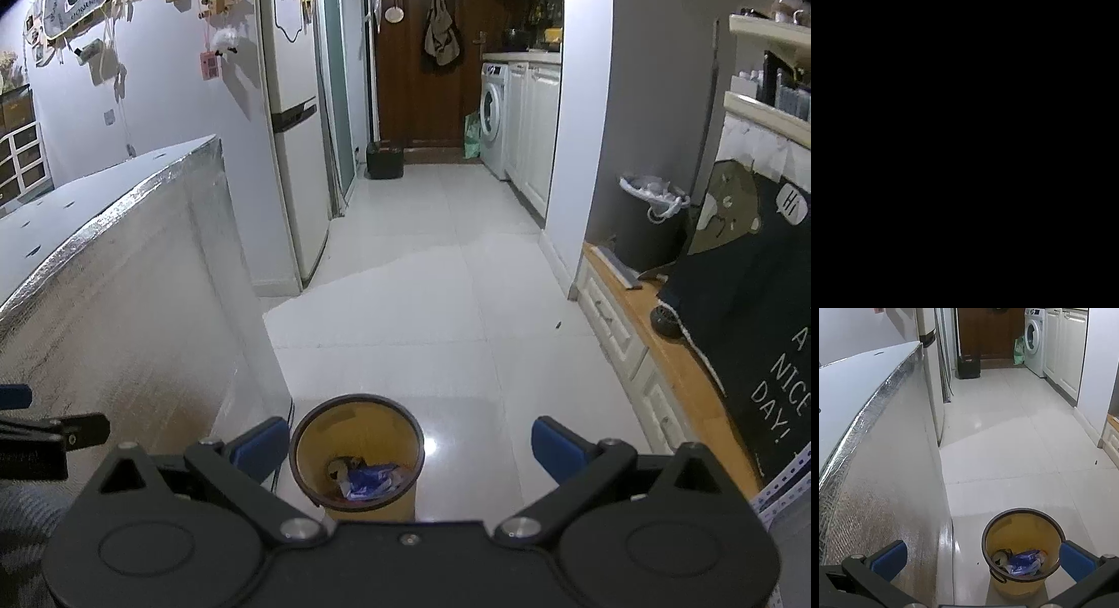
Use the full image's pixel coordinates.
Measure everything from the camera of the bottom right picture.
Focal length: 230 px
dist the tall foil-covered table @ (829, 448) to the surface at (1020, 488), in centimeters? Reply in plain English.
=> The distance from the tall foil-covered table @ (829, 448) to the surface at (1020, 488) is 105.5 centimeters.
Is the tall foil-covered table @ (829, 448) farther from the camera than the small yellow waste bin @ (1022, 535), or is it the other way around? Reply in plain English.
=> Of the tall foil-covered table @ (829, 448) and the small yellow waste bin @ (1022, 535), the one sitting further away is the small yellow waste bin.
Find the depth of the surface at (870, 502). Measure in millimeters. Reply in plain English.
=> Along the camera's viewing axis, the surface at (870, 502) is 197 millimeters out.
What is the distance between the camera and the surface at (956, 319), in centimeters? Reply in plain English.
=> The surface at (956, 319) sits 248.4 centimeters from the camera.
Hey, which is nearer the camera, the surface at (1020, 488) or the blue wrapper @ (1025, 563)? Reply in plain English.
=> Weighing the surface at (1020, 488) against the blue wrapper @ (1025, 563) for camera distance, the nearer is the blue wrapper @ (1025, 563).
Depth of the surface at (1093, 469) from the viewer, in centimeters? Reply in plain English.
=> Along the camera's viewing axis, the surface at (1093, 469) is 119.5 centimeters out.
